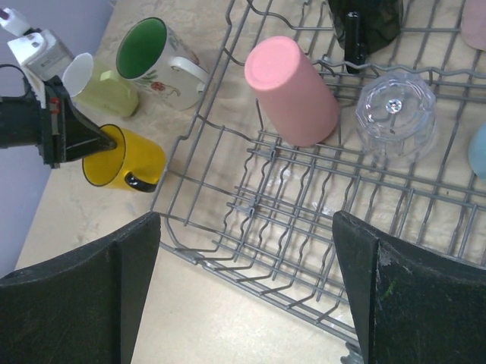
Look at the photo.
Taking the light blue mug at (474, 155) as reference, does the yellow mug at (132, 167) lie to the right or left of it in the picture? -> left
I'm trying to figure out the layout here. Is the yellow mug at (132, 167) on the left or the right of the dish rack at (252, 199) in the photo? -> left
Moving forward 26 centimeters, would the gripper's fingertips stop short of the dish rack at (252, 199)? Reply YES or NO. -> NO.
